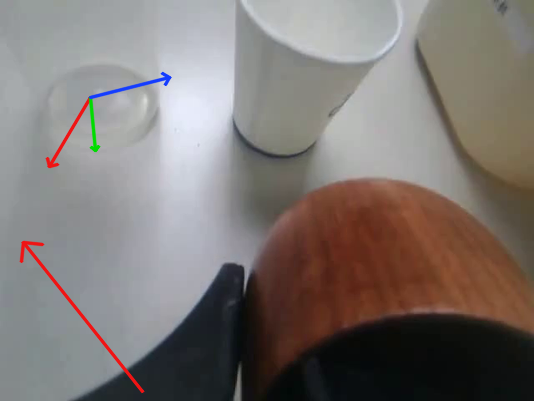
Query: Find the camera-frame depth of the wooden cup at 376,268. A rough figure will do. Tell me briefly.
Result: About 77mm.
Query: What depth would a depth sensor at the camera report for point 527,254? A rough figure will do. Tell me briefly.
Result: Maybe 229mm.
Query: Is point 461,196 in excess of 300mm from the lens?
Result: nope
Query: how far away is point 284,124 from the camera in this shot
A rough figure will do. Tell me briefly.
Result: Maybe 196mm.
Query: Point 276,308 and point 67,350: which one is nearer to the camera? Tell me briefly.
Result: Closer: point 276,308
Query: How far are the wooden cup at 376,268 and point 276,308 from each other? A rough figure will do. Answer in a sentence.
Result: They're about 22mm apart.
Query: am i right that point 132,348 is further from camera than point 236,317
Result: yep
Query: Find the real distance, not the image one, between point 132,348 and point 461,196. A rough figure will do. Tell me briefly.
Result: About 191mm, straight-line.
